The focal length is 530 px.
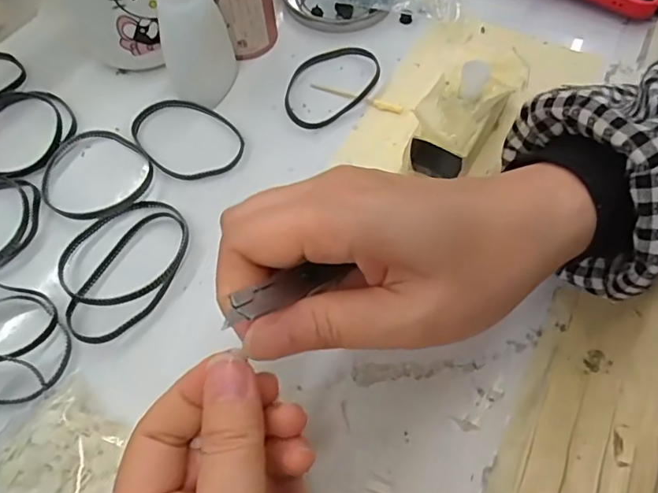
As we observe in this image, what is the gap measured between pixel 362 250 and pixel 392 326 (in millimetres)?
27

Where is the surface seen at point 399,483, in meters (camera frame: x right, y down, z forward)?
(0.029, 0.097, 0.218)

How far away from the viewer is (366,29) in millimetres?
345

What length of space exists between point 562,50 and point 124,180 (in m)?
0.284

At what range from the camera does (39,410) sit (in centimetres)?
22.7

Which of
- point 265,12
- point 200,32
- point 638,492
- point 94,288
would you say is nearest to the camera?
point 638,492

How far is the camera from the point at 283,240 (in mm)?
177

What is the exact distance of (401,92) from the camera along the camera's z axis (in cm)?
32.4

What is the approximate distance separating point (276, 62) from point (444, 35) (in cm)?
11.1

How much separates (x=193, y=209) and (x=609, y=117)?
0.668 ft

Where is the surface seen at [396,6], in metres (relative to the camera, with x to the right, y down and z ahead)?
(0.044, -0.156, 0.341)

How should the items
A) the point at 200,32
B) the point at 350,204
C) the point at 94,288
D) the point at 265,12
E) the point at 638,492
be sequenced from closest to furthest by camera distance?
1. the point at 350,204
2. the point at 638,492
3. the point at 94,288
4. the point at 200,32
5. the point at 265,12

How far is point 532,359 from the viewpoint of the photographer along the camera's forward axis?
240 mm

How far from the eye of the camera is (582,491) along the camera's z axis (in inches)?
8.21

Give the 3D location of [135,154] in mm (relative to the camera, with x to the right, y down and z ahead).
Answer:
(-108, -52, 301)

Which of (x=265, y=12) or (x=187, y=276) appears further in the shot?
(x=265, y=12)

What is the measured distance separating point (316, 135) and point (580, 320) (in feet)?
0.567

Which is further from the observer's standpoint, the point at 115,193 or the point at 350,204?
the point at 115,193

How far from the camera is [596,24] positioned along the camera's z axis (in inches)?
13.66

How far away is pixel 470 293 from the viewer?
0.174 meters

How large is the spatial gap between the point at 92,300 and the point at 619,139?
0.232m

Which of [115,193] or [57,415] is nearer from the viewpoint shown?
[57,415]

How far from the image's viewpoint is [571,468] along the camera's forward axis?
0.701 feet
